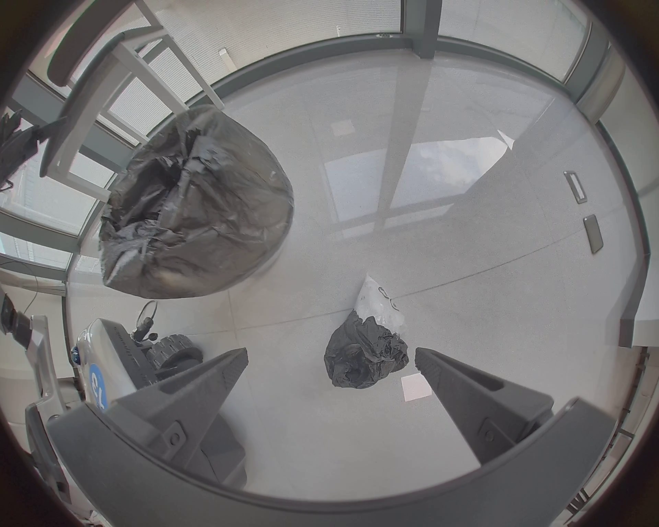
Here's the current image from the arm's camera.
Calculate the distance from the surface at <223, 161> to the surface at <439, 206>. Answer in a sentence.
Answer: My estimate is 361 millimeters.
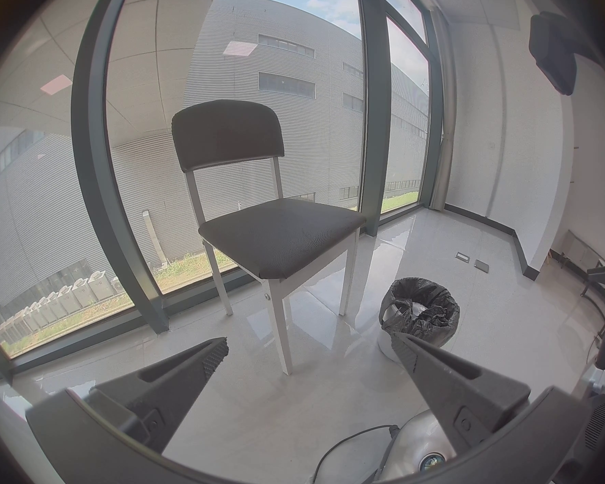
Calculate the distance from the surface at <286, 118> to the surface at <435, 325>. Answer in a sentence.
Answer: My estimate is 1031 millimeters.
